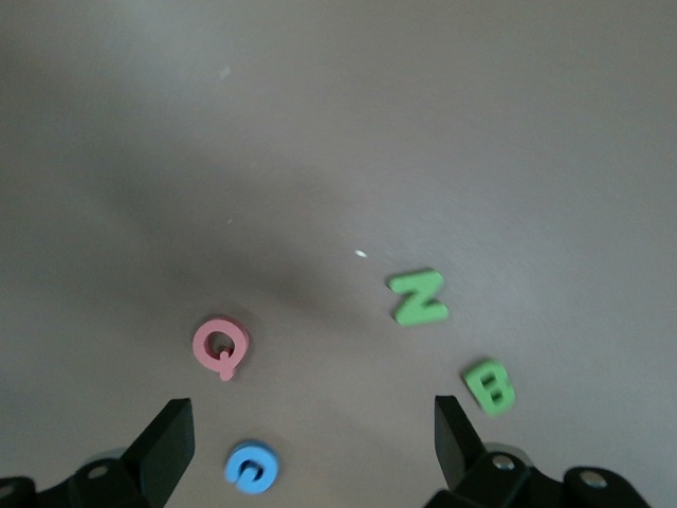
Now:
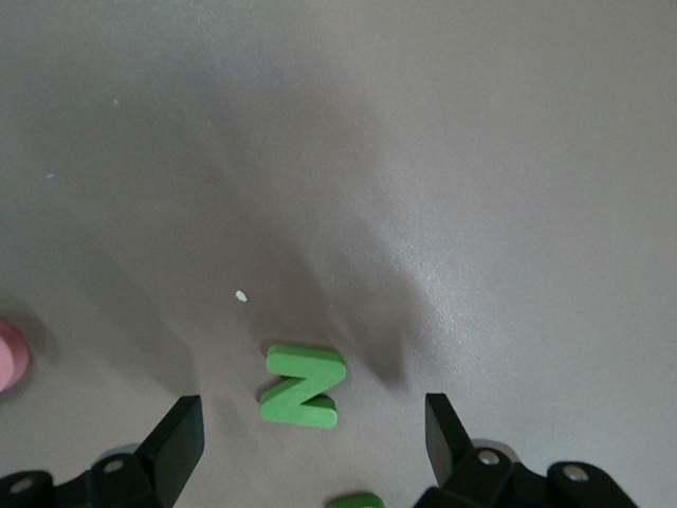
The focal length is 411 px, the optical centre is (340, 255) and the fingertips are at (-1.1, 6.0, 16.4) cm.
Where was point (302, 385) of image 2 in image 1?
[419, 296]
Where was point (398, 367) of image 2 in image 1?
[476, 269]
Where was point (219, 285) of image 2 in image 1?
[345, 252]
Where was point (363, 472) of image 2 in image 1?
[477, 343]
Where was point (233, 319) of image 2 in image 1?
[361, 269]
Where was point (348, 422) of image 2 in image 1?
[456, 311]
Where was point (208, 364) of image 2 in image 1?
[355, 303]
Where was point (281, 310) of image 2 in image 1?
[388, 254]
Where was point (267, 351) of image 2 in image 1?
[389, 283]
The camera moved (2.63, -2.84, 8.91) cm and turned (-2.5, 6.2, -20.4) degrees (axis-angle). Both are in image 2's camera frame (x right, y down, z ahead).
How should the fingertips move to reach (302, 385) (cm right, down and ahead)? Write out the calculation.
Match in image 1: (419, 296)
Lens distortion: small
With the camera's turn undone = (419, 296) rotated by (2.5, -6.2, 20.4) degrees = (359, 295)
Parallax in y = 295 − 385 = -90 px
Pixels from centre = 295 − 255 = 40 px
Depth = (focal length × move down − pixels from centre × move ahead) ÷ parallax = (411 × (-2.84) − 40 × 8.91) ÷ (-90) = (-1167.24 − 356.4) ÷ (-90) = -1523.64 ÷ (-90) = 16.9 cm
Right of the camera = (x − centre x) × depth ÷ focal length = (302 − 340) × 16.9 ÷ 411 = -1.6 cm
Down from the camera = (y − centre y) × depth ÷ focal length = (385 − 255) × 16.9 ÷ 411 = 5.3 cm
From the fingertips = (right, down, depth) − fingertips = (-1.6, 5.3, 16.9) − (-1.1, 6.0, 16.4) = (-0.5, -0.7, 0.5) cm
Between the fingers? maybe
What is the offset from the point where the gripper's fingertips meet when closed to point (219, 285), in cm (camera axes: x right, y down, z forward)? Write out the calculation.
Match in image 1: (345, 252)
Lens distortion: small
With the camera's turn undone = (345, 252) rotated by (2.5, -6.2, 20.4) degrees = (305, 228)
Parallax in x = 305 − 219 = 86 px
Pixels from centre = 305 − 340 = -35 px
Depth = (focal length × move right − pixels from centre × move ahead) ÷ parallax = (411 × 2.63 − (-35) × 8.91) ÷ 86 = (1080.93 − (-311.85)) ÷ 86 = 1392.78 ÷ 86 = 16.2 cm
Right of the camera = (x − centre x) × depth ÷ focal length = (219 − 340) × 16.2 ÷ 411 = -4.8 cm
Down from the camera = (y − centre y) × depth ÷ focal length = (285 − 255) × 16.2 ÷ 411 = 1.2 cm
From the fingertips = (right, down, depth) − fingertips = (-4.8, 1.2, 16.2) − (-1.1, 6.0, 16.4) = (-3.7, -4.8, -0.2) cm
Between the fingers? no
